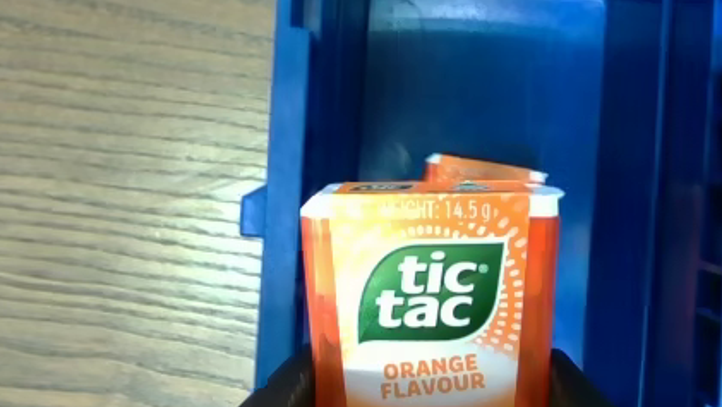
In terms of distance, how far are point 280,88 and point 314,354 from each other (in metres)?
0.05

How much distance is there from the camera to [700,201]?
113 mm

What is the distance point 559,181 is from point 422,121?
0.05m

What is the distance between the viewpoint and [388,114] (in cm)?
18.3

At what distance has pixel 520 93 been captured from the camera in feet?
0.58

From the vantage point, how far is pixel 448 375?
0.07 metres

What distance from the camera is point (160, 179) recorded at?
7.67 inches

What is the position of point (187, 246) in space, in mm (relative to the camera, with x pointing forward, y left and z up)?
(195, 57, -14)

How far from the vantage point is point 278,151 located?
0.10 m

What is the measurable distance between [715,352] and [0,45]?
22.9cm

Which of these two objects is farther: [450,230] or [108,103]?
[108,103]

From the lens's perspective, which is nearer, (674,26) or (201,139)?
(674,26)

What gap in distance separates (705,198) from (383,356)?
0.266 ft

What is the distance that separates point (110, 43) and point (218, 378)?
0.389ft

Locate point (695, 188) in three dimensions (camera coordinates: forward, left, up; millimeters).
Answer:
(116, -74, 3)

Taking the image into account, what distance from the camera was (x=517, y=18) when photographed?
177mm

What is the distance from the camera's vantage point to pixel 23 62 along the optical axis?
0.20 meters

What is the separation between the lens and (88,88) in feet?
0.64

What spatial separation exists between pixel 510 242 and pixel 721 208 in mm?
65

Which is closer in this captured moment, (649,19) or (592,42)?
(649,19)

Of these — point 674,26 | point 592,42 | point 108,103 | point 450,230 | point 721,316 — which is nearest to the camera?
point 450,230

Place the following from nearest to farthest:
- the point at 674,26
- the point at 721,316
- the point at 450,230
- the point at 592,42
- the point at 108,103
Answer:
the point at 450,230 → the point at 721,316 → the point at 674,26 → the point at 592,42 → the point at 108,103

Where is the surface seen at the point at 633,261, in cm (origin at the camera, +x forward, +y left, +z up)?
(14.4, -7.4, -1.6)
